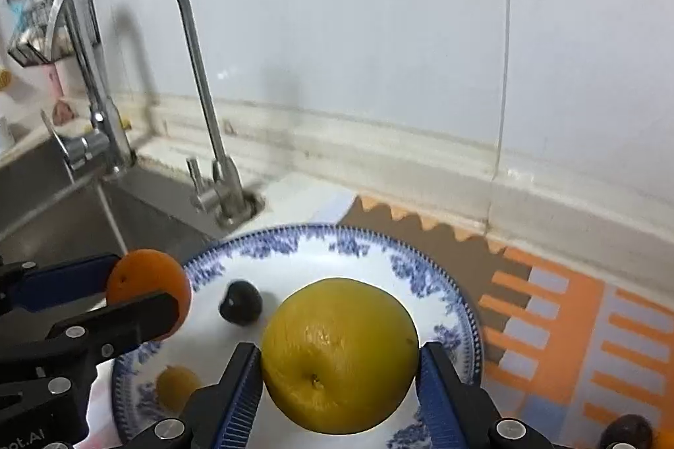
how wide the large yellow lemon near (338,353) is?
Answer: 1.7 inches
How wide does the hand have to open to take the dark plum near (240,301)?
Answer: 1.0 inches
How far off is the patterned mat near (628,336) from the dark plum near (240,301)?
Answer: 9.9 inches
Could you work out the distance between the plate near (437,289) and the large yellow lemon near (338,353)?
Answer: 6.4 inches
